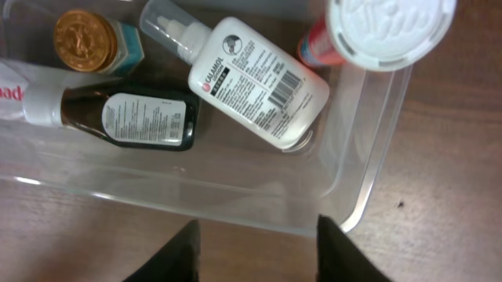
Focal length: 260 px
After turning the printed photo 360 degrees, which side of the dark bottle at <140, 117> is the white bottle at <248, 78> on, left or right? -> Right.
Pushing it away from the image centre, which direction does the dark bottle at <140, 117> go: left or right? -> Left.
